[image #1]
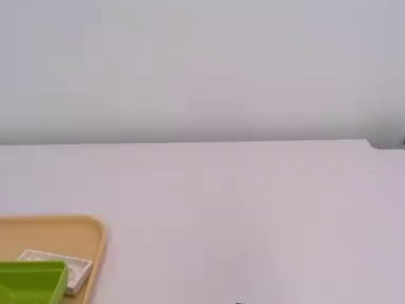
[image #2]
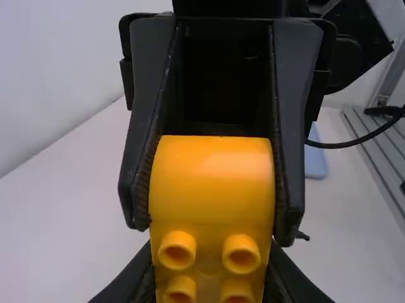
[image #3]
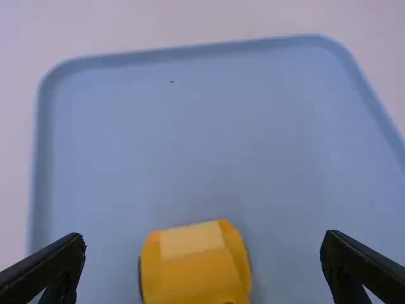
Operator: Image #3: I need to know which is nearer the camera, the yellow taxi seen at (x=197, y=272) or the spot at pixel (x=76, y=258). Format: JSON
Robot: {"answer": "spot at pixel (x=76, y=258)"}
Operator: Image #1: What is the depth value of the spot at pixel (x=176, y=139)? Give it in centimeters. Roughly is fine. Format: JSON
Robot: {"answer_cm": 60}
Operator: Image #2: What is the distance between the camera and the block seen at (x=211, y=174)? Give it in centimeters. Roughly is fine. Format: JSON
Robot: {"answer_cm": 6}
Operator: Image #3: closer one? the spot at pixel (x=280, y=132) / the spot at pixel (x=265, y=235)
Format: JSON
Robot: {"answer": "spot at pixel (x=265, y=235)"}
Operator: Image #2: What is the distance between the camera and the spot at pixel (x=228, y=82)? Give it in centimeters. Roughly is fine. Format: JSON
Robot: {"answer_cm": 12}
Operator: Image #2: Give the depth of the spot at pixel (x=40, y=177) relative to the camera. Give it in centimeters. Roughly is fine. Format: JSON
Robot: {"answer_cm": 43}
